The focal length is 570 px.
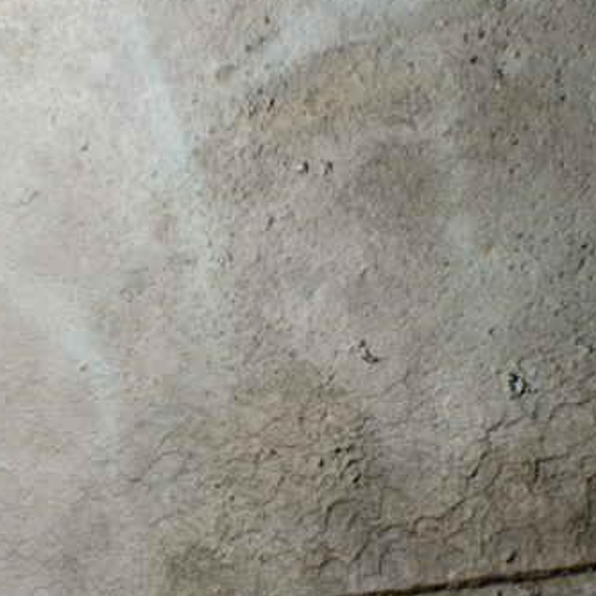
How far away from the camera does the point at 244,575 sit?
87cm

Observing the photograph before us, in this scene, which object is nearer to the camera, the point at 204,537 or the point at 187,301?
the point at 204,537

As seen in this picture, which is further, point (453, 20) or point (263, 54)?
point (263, 54)

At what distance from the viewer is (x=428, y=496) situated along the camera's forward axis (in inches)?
33.2

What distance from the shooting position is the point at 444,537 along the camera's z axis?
811mm

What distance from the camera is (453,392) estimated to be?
2.96 ft

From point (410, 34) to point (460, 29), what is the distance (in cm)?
8

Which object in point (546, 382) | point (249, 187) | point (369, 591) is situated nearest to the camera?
point (369, 591)

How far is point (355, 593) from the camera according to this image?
0.81m

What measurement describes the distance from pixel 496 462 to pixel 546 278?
0.95ft

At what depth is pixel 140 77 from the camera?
1222 mm

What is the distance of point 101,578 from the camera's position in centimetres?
95

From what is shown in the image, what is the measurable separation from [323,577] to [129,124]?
95 centimetres

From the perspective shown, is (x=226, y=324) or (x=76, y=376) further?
(x=76, y=376)

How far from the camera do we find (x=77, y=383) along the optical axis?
3.73 ft

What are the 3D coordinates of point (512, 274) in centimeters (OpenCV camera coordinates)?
(32, -3, 94)

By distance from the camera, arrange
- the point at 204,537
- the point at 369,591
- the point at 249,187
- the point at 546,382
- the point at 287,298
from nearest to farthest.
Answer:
1. the point at 369,591
2. the point at 546,382
3. the point at 204,537
4. the point at 287,298
5. the point at 249,187

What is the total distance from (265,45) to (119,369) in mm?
675

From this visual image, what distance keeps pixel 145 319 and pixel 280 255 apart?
30cm

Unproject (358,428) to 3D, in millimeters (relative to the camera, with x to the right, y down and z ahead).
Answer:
(96, 217, 924)

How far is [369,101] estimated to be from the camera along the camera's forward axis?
1.09 m

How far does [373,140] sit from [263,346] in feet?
1.33

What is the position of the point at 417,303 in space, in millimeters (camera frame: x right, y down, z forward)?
(190, 17, 971)
